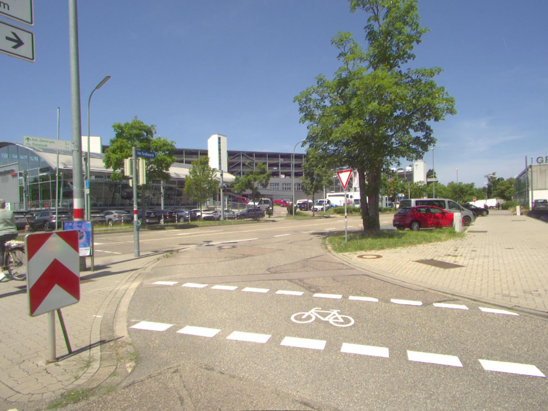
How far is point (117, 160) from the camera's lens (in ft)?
74.4

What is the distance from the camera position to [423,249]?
11596 millimetres

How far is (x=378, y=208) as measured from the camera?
51.0 ft

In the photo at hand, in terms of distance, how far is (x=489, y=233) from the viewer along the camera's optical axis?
1652 centimetres

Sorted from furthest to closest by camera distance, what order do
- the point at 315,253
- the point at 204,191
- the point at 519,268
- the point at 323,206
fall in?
the point at 323,206
the point at 204,191
the point at 315,253
the point at 519,268

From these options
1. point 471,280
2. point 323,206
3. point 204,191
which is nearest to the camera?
point 471,280

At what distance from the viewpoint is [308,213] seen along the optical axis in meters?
50.9

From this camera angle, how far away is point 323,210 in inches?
2335

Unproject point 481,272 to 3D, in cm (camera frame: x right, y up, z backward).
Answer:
(486, -151, -783)

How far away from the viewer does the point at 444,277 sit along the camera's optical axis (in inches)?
293

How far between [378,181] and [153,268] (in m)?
10.3

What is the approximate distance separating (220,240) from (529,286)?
42.3 ft

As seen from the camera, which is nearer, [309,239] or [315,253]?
[315,253]

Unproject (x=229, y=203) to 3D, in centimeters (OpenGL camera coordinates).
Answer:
(-719, 25, -5435)

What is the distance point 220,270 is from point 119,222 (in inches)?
910

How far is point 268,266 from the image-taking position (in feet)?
30.0

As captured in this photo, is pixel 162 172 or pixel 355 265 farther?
pixel 162 172

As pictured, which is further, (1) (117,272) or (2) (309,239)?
(2) (309,239)

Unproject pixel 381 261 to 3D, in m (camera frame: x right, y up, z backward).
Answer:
(3.12, -1.58, -9.77)

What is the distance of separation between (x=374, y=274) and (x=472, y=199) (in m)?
70.2

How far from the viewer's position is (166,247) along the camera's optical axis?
13.7 meters

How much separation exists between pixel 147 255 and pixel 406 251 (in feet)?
28.7

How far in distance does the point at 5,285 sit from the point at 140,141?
61.8 feet
